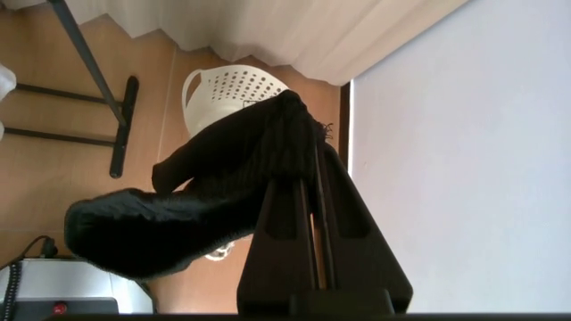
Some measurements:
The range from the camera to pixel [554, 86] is 25.8 in.
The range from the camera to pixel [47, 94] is 41.5 in.
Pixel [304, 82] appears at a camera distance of 58.0 in.
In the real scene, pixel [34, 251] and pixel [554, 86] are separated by 62.1 in, point to point.
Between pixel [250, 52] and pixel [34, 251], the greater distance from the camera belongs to pixel [250, 52].
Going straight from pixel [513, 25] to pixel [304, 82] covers 34.5 in.
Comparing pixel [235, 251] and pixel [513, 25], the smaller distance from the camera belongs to pixel [513, 25].
